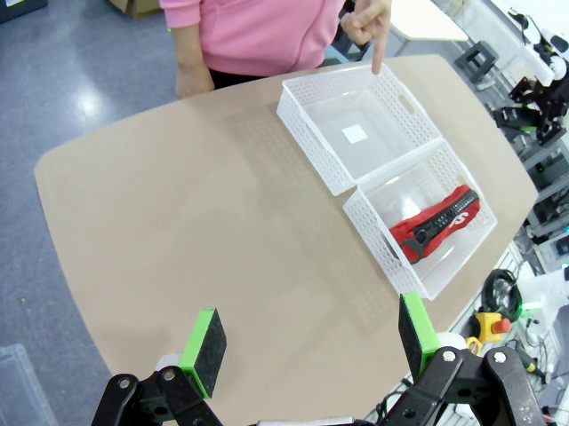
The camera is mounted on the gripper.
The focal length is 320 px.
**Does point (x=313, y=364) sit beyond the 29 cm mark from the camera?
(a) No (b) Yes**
b

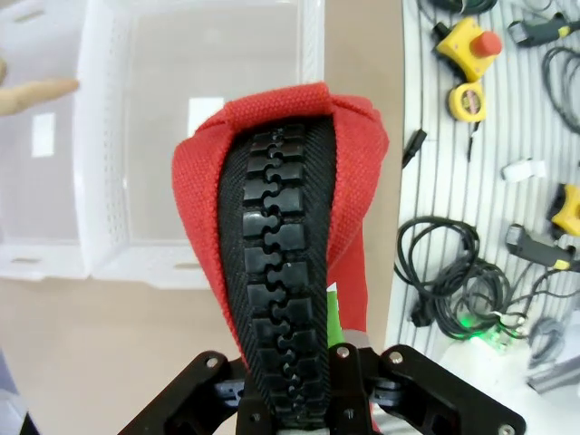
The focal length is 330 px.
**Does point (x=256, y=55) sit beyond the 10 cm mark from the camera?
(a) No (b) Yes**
b

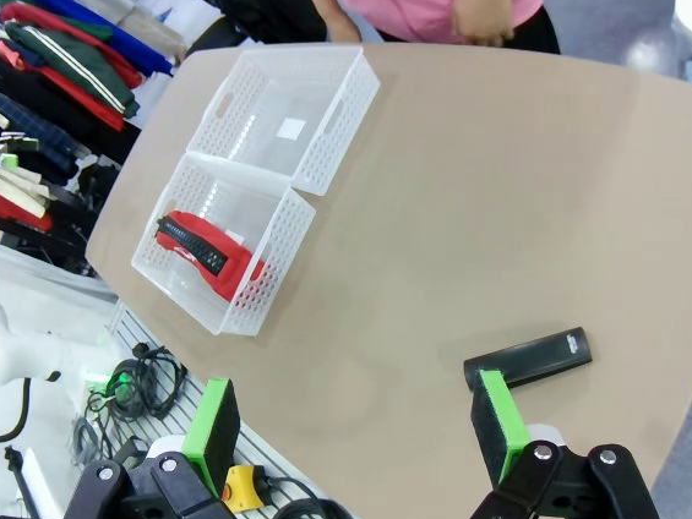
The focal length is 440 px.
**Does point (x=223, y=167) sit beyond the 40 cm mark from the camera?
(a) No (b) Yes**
b

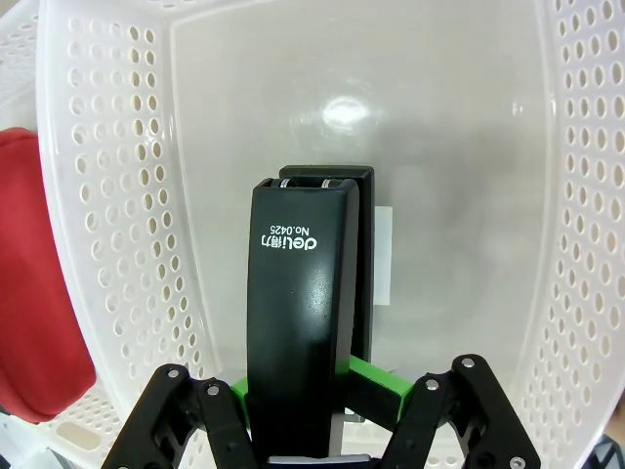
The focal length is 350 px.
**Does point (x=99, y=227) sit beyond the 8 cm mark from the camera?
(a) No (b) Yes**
b

